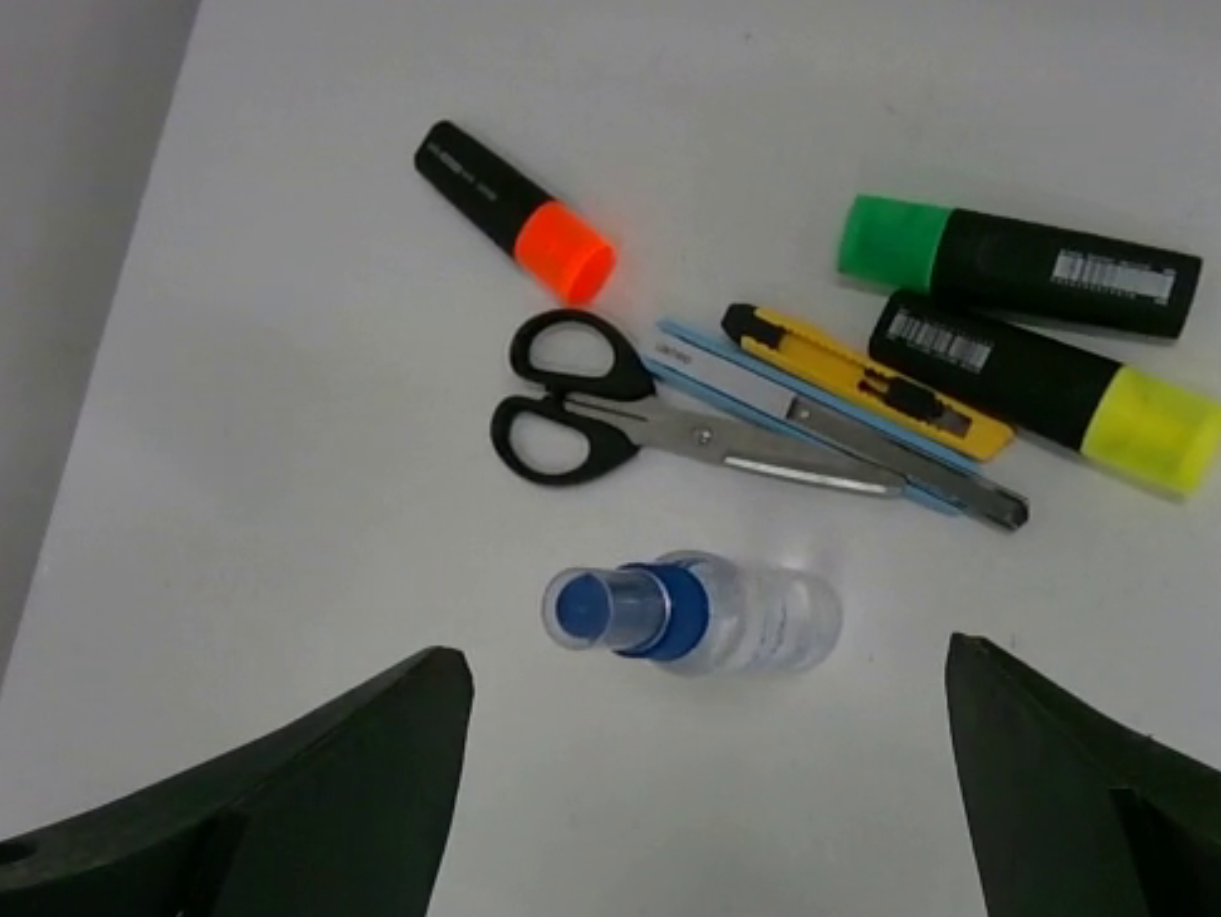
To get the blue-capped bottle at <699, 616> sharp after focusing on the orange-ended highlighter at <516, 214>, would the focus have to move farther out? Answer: no
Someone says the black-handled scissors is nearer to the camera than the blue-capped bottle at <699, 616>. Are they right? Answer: no
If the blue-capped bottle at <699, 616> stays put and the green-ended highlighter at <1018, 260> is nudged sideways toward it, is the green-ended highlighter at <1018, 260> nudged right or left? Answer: left
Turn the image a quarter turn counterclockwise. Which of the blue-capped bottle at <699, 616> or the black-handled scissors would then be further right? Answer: the blue-capped bottle
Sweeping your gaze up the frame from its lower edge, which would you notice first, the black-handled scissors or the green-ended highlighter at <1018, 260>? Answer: the black-handled scissors
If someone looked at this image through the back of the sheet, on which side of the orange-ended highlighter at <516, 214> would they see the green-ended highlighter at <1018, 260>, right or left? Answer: left
